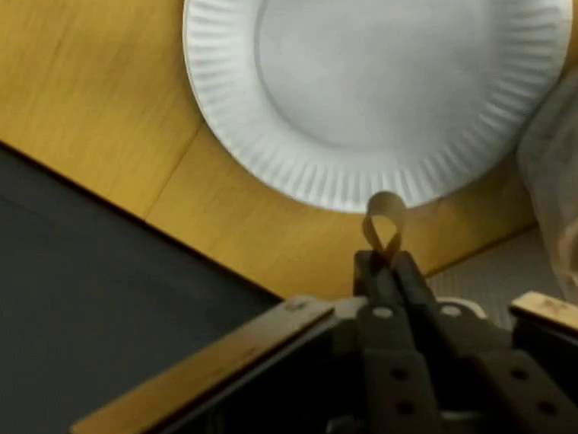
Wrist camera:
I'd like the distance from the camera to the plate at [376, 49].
I'd say 34.8 centimetres.
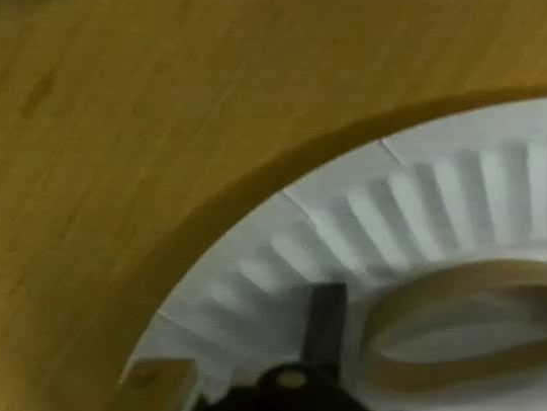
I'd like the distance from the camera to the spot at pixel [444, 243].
I'd say 15.3 centimetres.
